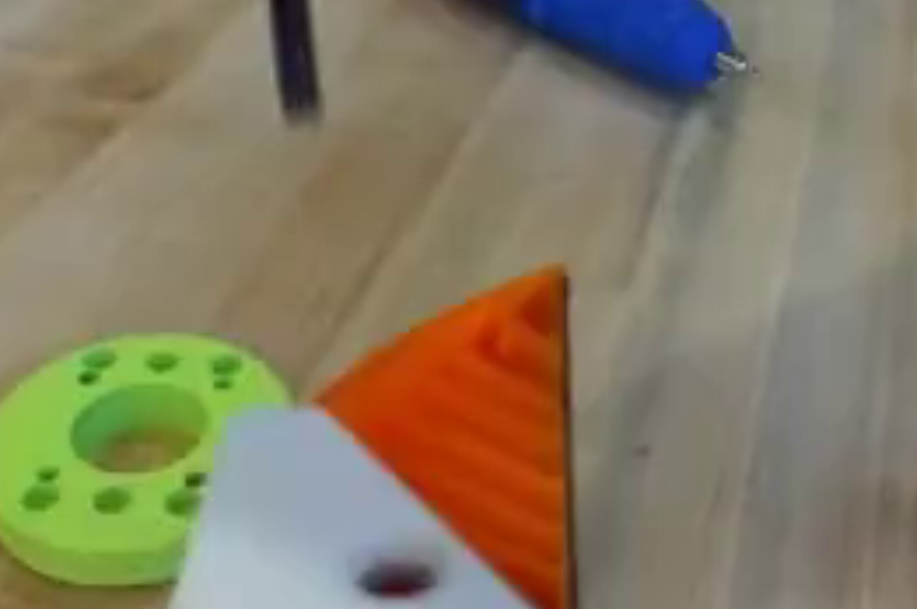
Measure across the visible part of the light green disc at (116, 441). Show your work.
Real size ≈ 8.5 cm
Opposite edges: (33, 569), (185, 337)
Size in pixels = √((185 - 33)² + (569 - 337)²) = 277 px
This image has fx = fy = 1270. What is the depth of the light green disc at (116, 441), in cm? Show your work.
Distance = focal length · real size / size in pixels = 1270 · 8.5 / 277 = 39.0 cm
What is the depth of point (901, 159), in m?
0.57
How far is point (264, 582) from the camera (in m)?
0.13
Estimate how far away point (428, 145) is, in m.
0.55
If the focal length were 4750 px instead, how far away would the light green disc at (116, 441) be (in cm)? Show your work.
Distance = focal length · real size / size in pixels = 4750 · 8.5 / 277 = 145.8 cm
